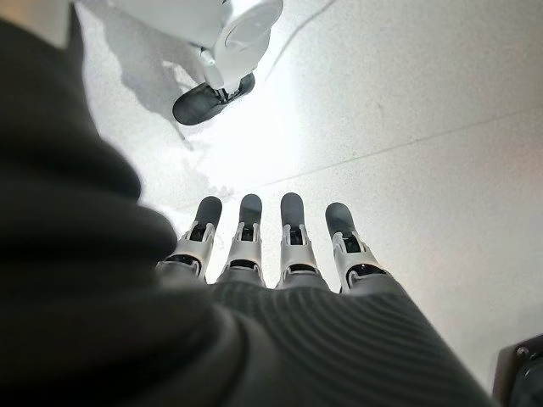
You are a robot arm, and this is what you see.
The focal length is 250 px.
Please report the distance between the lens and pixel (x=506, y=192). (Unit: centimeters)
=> 65.0
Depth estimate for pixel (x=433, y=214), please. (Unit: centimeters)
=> 65.9
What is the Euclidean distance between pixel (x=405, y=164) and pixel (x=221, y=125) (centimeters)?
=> 45.2
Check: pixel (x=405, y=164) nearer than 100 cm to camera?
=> Yes.
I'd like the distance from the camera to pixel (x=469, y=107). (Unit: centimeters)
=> 57.8
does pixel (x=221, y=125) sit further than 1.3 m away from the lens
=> No.
